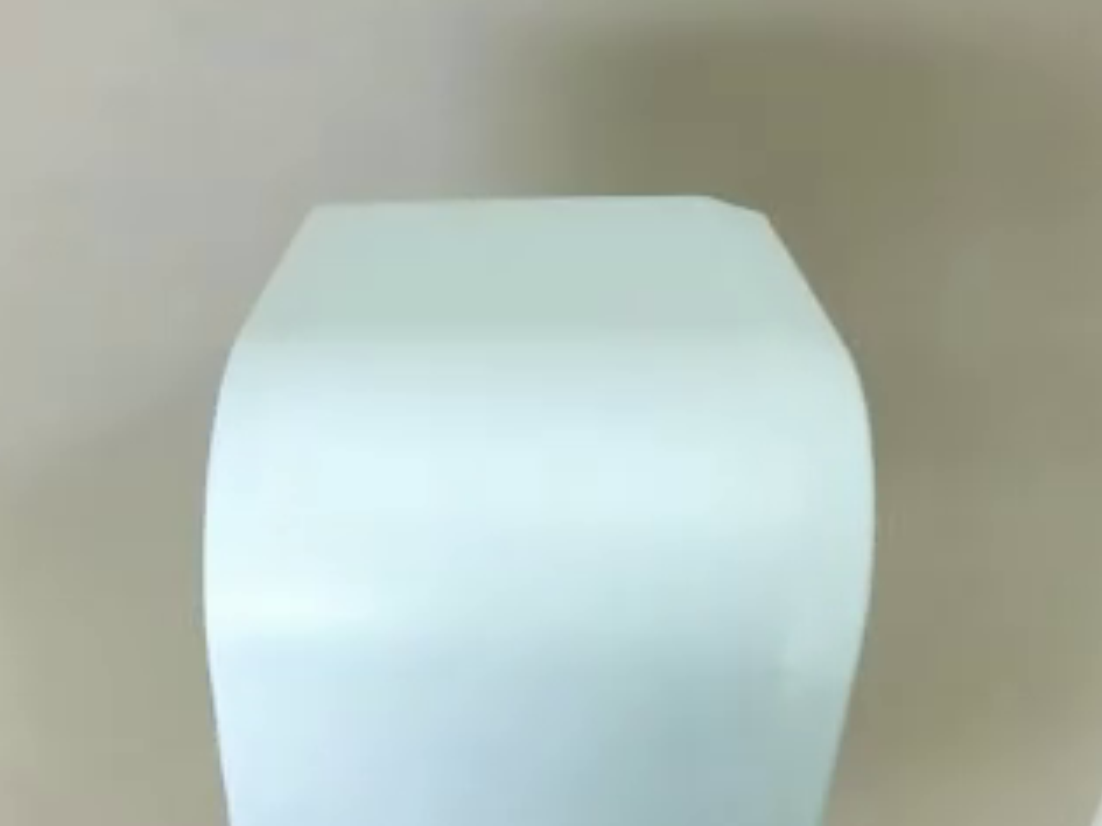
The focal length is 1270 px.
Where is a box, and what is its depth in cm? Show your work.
Pixel: (537, 614)
Endpoints: (215, 712), (844, 712)
Size in the image = 844 - 215 = 629 px
Physical size: about 4.8 cm
Distance from the camera = focal length * physical size / size in the image = 1270 * 4.8 / 629 = 9.7 cm
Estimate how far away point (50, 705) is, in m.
0.289
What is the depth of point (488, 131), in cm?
22.2
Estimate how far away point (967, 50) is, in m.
0.205
